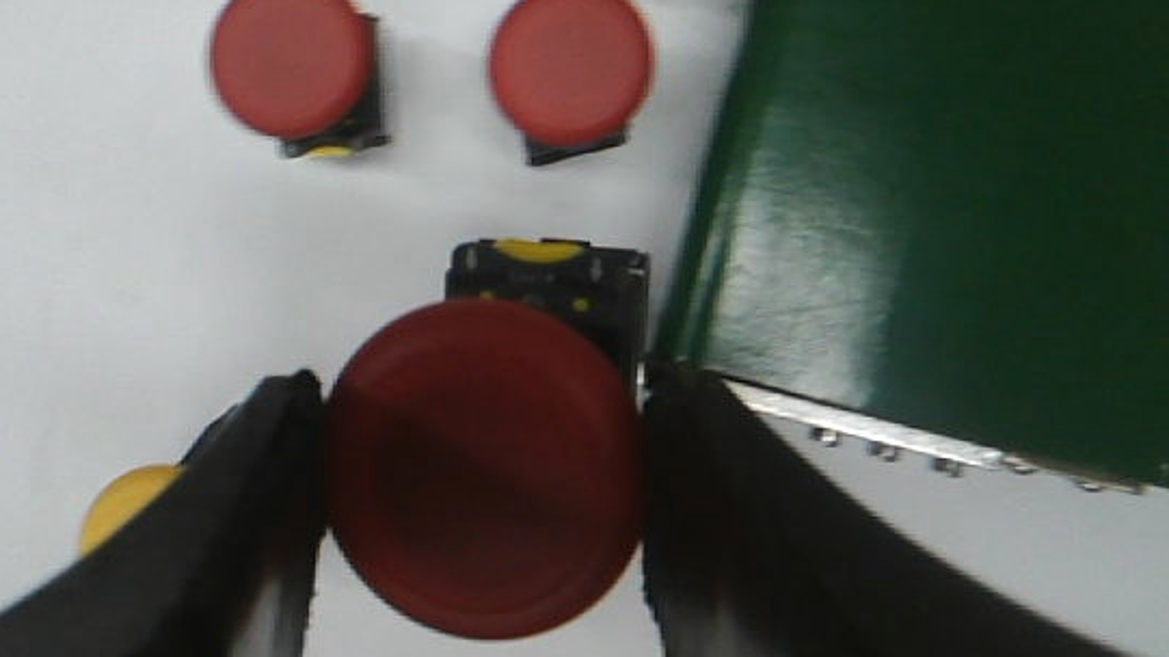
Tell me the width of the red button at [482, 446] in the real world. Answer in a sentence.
The true width of the red button at [482, 446] is 3.5 centimetres.
